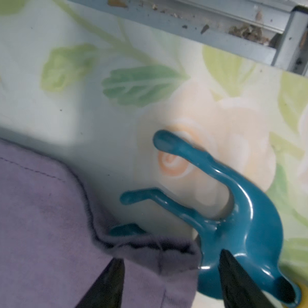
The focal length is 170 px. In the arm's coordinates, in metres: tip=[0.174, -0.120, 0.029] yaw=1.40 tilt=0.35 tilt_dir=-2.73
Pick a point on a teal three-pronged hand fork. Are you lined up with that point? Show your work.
Teal three-pronged hand fork: at (239, 218)
Where the gripper would land: (174, 236)
Gap right in the image ≈ 0.039 m
Gap up in the image ≈ 0.017 m
Image right, in the arm's axes = (cos(yaw), sin(yaw)) = (cos(1.40), sin(1.40)) = (0.170, 0.985)
Image up, in the arm's axes = (-sin(yaw), cos(yaw)) = (-0.985, 0.170)
Move = gap right × image right + gap up × image up = 0.039 × (0.170, 0.985) + 0.017 × (-0.985, 0.170) = (-0.010, 0.041) m
Target = tip + move = (0.174, -0.120) + (-0.010, 0.041) = (0.164, -0.079) m
Length of the move = √((-0.010)² + 0.041²) = 0.042 m
Lined up (within 0.02 m)? 0.042 ≥ 0.02, so no
